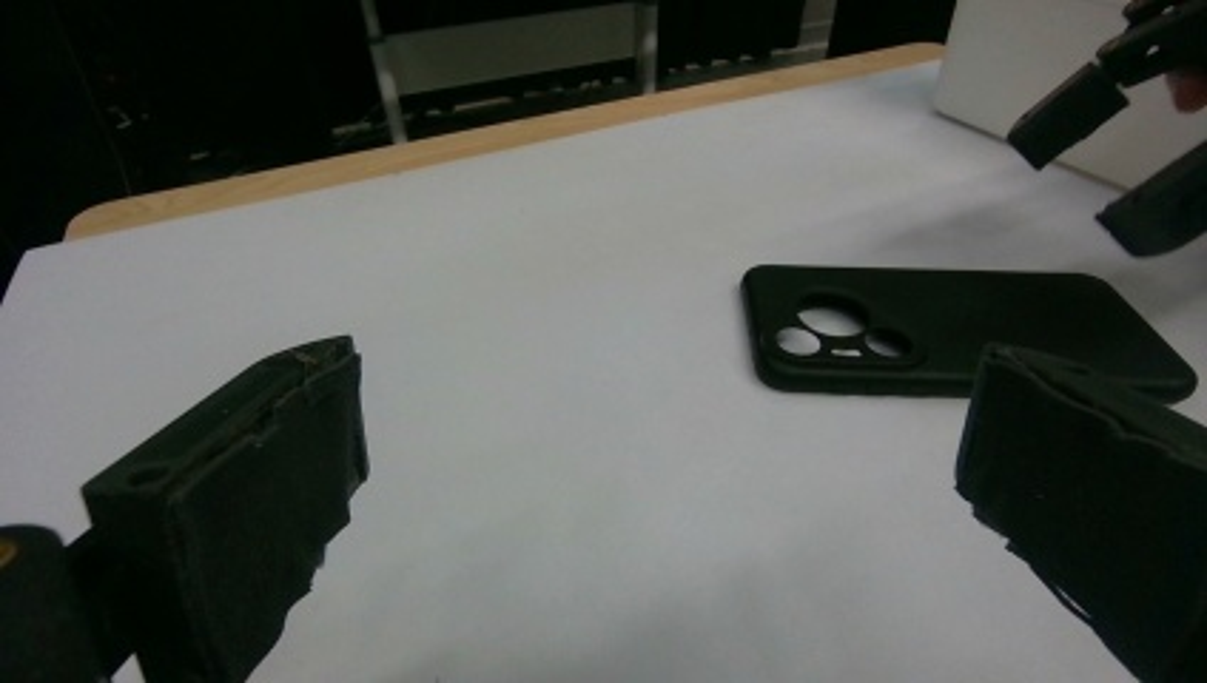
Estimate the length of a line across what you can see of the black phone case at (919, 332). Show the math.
Actual span ≈ 16.4 cm
Edge pixels: (748, 328), (1164, 338)
Apparent span = sqrt((1164 - 748)^2 + (338 - 328)^2) = 416 px
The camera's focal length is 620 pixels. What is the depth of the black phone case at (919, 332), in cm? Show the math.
Depth = focal length * actual span / apparent span = 620 * 16.4 / 416 = 24.4 cm
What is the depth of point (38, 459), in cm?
22.0
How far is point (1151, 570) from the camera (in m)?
0.064
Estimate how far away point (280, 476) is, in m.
0.073
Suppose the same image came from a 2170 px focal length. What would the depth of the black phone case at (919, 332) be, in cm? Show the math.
Depth = focal length * actual span / apparent span = 2170 * 16.4 / 416 = 85.5 cm
